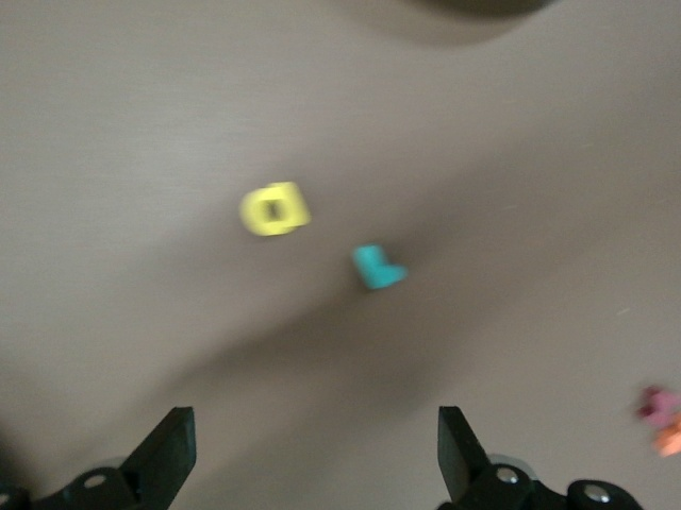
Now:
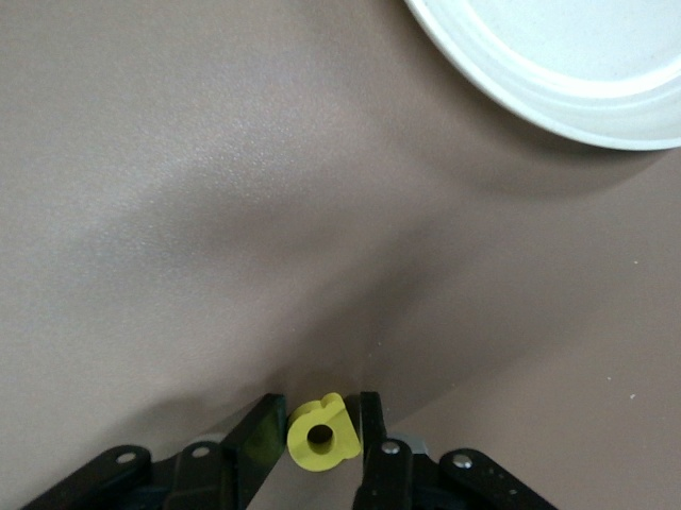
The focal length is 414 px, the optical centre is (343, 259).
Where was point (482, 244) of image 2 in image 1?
[394, 81]
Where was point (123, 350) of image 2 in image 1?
[133, 140]
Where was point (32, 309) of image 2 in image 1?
[68, 105]
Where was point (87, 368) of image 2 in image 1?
[107, 152]
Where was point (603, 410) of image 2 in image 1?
[490, 217]
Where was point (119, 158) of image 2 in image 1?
out of view
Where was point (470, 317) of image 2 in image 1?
[386, 135]
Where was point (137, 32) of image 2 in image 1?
out of view
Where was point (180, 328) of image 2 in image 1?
[173, 127]
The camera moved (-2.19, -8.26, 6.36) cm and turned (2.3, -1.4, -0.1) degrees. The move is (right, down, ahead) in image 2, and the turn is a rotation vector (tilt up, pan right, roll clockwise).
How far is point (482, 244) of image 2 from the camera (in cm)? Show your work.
In image 1: (394, 81)
Lens distortion: small
Without the rotation = (394, 81) rotated by (-2.3, 1.4, 0.1) degrees = (404, 100)
Disparity in y = 100 − 244 = -144 px
Pixels from centre = 100 − 259 = -159 px
Depth = (focal length × move down − pixels from centre × move ahead) / disparity = (414 × (-8.26) − (-159) × 6.36) / (-144) = (-3419.64 − (-1011.24)) / (-144) = -2408.4 / (-144) = 16.7 cm
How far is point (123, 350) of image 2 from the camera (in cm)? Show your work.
In image 1: (133, 140)
Lens distortion: small
Without the rotation = (133, 140) rotated by (-2.3, 1.4, 0.1) degrees = (148, 159)
Disparity in y = 159 − 350 = -191 px
Pixels from centre = 159 − 259 = -100 px
Depth = (focal length × move down − pixels from centre × move ahead) / disparity = (414 × (-8.26) − (-100) × 6.36) / (-191) = (-3419.64 − (-636)) / (-191) = -2783.64 / (-191) = 14.6 cm
